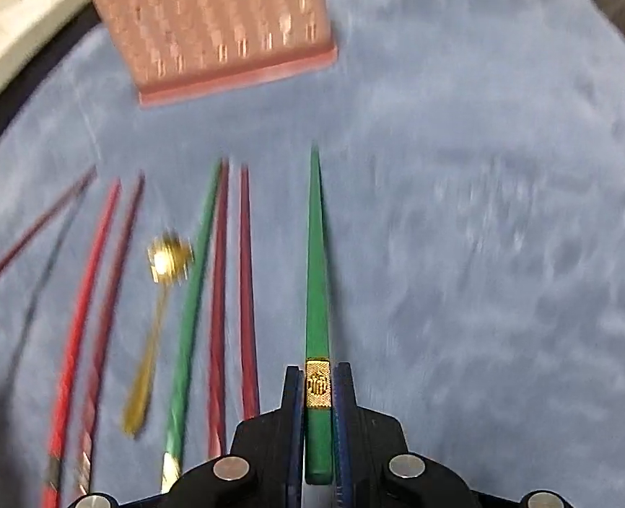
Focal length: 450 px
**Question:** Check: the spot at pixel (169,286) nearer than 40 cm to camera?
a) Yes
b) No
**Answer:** a

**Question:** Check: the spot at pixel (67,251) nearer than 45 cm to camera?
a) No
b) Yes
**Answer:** b

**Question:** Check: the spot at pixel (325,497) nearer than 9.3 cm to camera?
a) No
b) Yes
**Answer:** a

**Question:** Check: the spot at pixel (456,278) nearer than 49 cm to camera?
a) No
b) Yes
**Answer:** b

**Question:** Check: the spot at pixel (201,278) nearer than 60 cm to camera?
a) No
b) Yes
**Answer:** b

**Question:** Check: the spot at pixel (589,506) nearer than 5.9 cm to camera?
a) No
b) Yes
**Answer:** a

